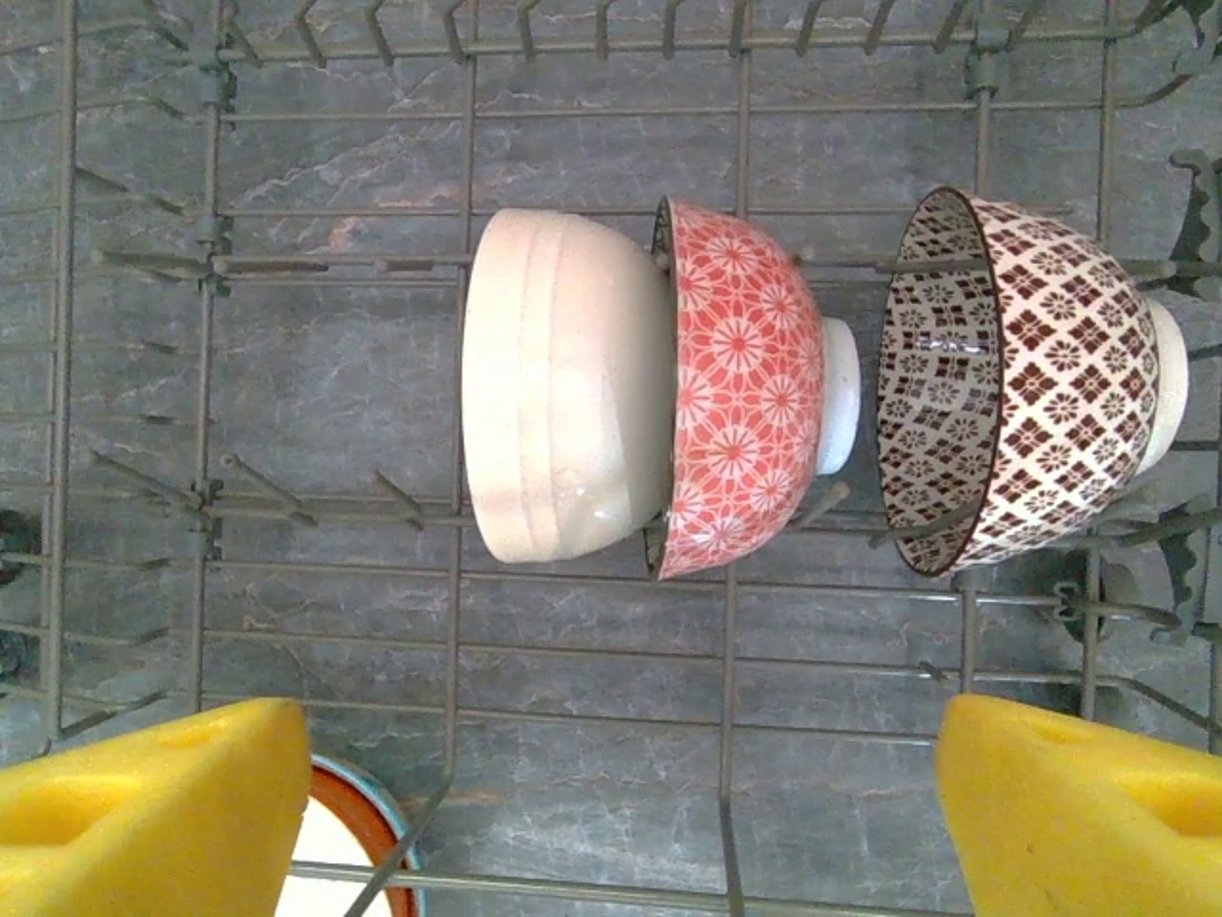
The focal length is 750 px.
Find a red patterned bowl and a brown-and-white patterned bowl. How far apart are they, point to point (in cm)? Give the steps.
Red patterned bowl: at (745, 392), depth ≈ 18.2 cm
Brown-and-white patterned bowl: at (1032, 383), depth ≈ 17.8 cm
Difference across the image ≈ 6.8 cm
Depth difference = 18.2 - 17.8 = 0.4 cm
Straight-line distance = √(difference across the image² + depth difference²) = √(6.8² + 0.4²) = 6.8 cm
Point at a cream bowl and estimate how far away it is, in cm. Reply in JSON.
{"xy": [564, 409], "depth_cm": 19.8}
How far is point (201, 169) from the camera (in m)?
0.344
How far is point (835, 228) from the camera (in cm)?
31.7
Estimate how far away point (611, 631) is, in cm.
32.3
